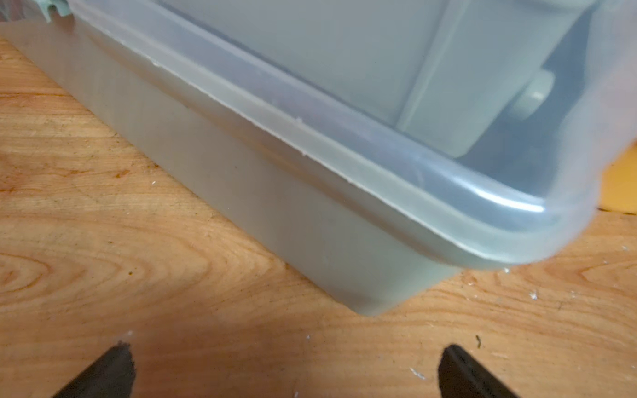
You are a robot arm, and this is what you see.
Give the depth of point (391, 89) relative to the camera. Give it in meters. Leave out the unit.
0.086
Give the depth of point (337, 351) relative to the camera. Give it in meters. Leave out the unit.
0.158
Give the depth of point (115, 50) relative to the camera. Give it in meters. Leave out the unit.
0.111
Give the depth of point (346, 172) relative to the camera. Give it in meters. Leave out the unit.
0.080
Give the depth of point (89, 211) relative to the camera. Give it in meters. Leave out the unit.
0.175
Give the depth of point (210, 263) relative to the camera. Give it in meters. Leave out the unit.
0.171
